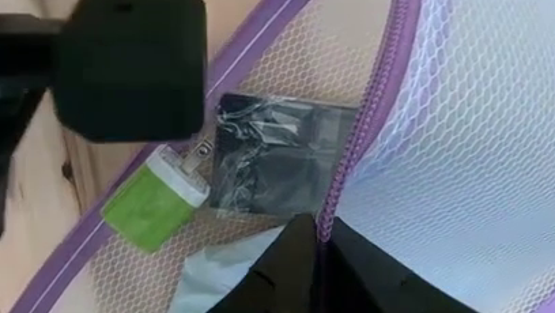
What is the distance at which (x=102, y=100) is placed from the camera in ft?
0.39

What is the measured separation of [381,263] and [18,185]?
0.21 meters

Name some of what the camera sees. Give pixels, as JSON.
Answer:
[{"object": "dark foil packet", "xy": [272, 168]}, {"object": "small green-and-white carton", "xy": [154, 204]}]

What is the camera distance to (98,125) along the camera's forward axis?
125mm

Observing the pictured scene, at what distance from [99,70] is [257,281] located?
0.256 ft

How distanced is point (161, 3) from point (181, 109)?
3.3cm

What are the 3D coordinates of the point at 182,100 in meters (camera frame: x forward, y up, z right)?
(0.122, 0.016, -0.026)

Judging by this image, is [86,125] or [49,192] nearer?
[86,125]

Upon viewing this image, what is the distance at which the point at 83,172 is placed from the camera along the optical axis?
0.22 m

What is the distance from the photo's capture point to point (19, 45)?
5.07 inches

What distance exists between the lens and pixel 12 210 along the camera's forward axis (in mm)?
224

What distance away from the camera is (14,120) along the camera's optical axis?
0.14m

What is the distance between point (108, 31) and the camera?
11.9 cm

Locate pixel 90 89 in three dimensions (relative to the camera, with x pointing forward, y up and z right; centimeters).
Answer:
(11.8, 1.8, -5.0)

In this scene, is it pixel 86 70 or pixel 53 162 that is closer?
pixel 86 70

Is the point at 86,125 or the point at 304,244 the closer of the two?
the point at 304,244

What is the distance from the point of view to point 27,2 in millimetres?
215
